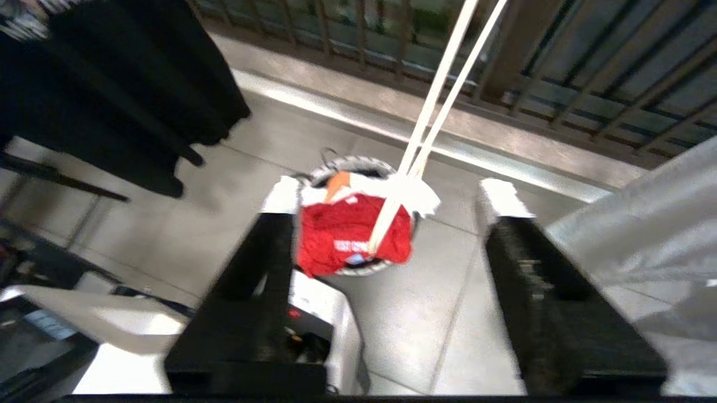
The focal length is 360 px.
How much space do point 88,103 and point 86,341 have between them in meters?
0.514

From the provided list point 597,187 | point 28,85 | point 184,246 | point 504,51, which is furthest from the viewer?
point 184,246

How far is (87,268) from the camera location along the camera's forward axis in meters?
0.551

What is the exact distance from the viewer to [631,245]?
629mm

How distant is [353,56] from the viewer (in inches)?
48.45

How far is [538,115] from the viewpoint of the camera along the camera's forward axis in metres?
1.133

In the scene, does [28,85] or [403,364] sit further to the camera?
[403,364]

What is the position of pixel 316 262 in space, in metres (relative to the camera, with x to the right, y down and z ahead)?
(-0.132, 0.171, 1.037)

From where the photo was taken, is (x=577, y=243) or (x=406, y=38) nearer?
(x=577, y=243)

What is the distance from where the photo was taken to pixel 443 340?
1.279 meters

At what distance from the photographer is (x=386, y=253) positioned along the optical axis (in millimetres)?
1008

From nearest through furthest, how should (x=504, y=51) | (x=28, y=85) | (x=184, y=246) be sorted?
(x=28, y=85) → (x=504, y=51) → (x=184, y=246)

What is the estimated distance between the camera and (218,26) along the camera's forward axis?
1.326 meters

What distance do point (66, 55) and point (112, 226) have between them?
112.8cm

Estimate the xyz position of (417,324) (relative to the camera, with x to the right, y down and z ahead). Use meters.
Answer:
(0.196, 0.437, 1.300)

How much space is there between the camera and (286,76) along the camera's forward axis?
1.299 m

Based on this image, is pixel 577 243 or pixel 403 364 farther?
pixel 403 364

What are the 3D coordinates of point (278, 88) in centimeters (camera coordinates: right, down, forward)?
(-33.5, -45.8, 145.4)

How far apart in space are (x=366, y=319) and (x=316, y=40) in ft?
3.257

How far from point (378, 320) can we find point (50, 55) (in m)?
1.140

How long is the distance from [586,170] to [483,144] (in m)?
0.322

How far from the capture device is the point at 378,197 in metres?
1.071

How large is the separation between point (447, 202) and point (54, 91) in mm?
1158
